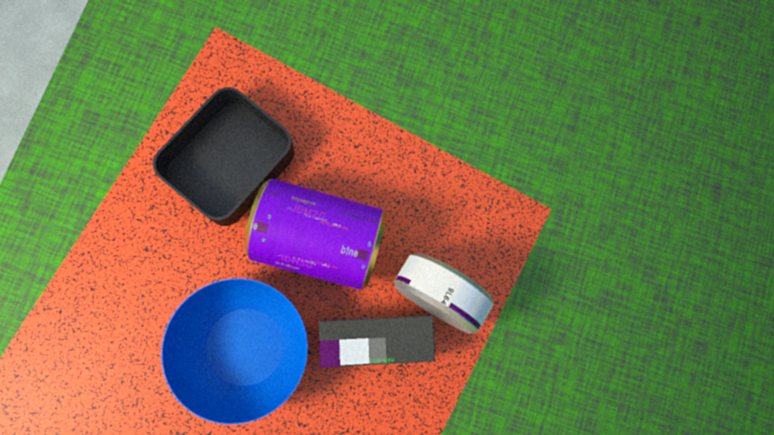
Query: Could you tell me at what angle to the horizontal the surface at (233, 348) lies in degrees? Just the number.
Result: 0
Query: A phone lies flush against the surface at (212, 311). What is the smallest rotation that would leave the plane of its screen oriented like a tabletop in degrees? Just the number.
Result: 44
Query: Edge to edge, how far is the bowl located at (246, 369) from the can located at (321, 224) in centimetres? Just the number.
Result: 1.7
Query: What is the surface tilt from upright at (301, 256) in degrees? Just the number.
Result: 47
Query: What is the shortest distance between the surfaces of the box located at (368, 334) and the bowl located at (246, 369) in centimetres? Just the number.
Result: 1.0
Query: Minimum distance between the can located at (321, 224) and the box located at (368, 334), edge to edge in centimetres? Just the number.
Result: 2.5
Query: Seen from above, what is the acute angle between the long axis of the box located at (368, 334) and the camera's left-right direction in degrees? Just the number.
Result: 3
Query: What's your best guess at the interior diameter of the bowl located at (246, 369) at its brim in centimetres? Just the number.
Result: 11.6
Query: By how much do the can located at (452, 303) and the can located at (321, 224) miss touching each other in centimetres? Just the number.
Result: 2.1
